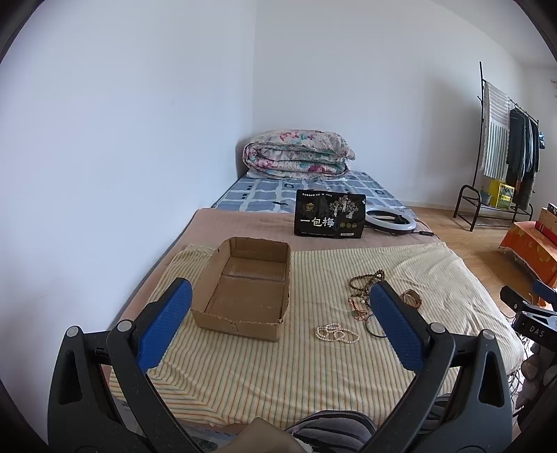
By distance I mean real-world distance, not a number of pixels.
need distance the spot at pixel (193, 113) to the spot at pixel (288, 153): ~30 inches
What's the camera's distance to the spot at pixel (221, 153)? ~42 inches
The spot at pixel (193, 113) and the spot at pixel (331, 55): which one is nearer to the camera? The spot at pixel (193, 113)
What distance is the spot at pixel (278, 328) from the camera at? ~13 inches
